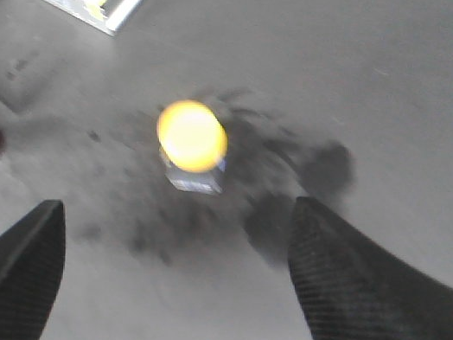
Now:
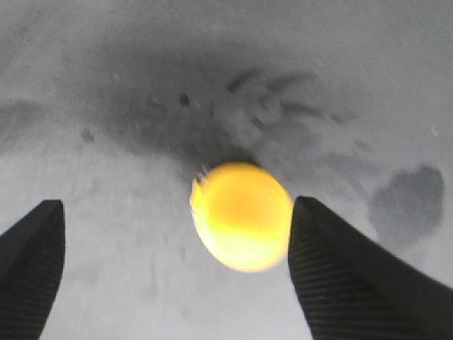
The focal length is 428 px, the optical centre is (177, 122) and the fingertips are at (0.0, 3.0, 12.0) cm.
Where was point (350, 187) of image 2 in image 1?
[282, 159]
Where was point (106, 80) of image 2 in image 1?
[108, 100]
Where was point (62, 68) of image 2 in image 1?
[79, 94]
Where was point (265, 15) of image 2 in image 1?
[215, 56]
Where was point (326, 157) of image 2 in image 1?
[263, 141]
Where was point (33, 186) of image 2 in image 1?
[54, 173]
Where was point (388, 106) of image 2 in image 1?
[304, 107]
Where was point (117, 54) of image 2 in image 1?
[116, 83]
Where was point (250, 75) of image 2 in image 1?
[206, 92]
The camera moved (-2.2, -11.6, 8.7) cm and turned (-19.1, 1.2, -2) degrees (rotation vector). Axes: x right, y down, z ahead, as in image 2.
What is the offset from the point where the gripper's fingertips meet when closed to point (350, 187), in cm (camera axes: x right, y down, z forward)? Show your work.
Same point in image 1: (282, 159)
Lens distortion: small
Corrected for the turn = (282, 159) rotated by (19.1, -1.2, 2) degrees = (276, 18)
Disparity in y = 18 - 187 = -169 px
Pixels from centre = 18 - 122 = -104 px
Depth = (focal length * move down - pixels from centre * move ahead) / disparity = (428 * (-11.6) - (-104) * 8.7) / (-169) = (-4964.8 - (-904.8)) / (-169) = -4060 / (-169) = 24.0 cm
Right of the camera = (x - centre x) * depth / focal length = (350 - 177) * 24.0 / 428 = 9.7 cm
Down from the camera = (y - centre y) * depth / focal length = (187 - 122) * 24.0 / 428 = 3.6 cm
From the fingertips = (right, down, depth) - fingertips = (9.7, 3.6, 24.0) - (0.0, 3.0, 12.0) = (9.7, 0.6, 12.0) cm
Is that point where the fingertips would close? no
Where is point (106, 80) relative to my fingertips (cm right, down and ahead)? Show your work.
Same point in image 1: (108, 100)
Lens distortion: small
Corrected for the turn = (108, 100) rotated by (19.1, -1.2, 2) degrees = (96, -55)
Disparity in y = -55 - 80 = -135 px
Pixels from centre = -55 - 122 = -177 px
Depth = (focal length * move down - pixels from centre * move ahead) / disparity = (428 * (-11.6) - (-177) * 8.7) / (-135) = (-4964.8 - (-1539.9)) / (-135) = -3424.9 / (-135) = 25.4 cm
Right of the camera = (x - centre x) * depth / focal length = (106 - 177) * 25.4 / 428 = -4.2 cm
Down from the camera = (y - centre y) * depth / focal length = (80 - 122) * 25.4 / 428 = -2.5 cm
From the fingertips = (right, down, depth) - fingertips = (-4.2, -2.5, 25.4) - (0.0, 3.0, 12.0) = (-4.2, -5.5, 13.4) cm
Is that point where the fingertips would close? no
